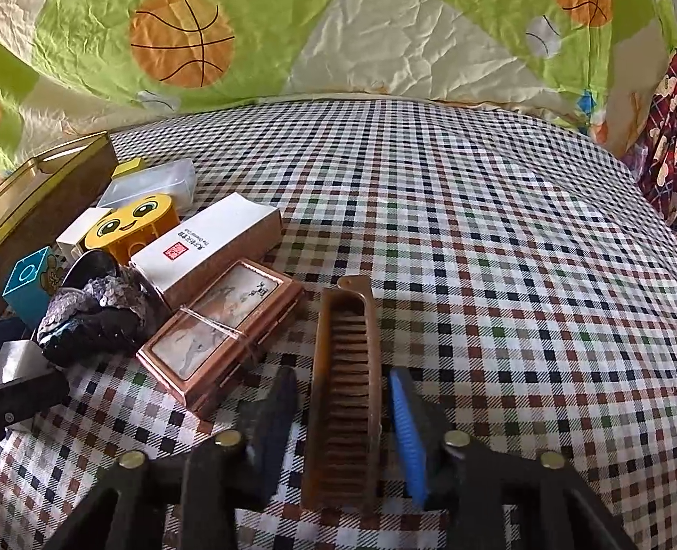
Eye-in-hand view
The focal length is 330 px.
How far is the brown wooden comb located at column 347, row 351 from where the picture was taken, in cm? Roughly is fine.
12 cm
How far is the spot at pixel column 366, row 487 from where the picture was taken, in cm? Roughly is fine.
9 cm
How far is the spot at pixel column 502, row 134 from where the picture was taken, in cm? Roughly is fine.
32 cm
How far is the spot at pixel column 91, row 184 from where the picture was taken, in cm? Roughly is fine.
25 cm
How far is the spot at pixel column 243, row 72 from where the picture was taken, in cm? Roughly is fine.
36 cm
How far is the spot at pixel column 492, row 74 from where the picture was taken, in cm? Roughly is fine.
35 cm
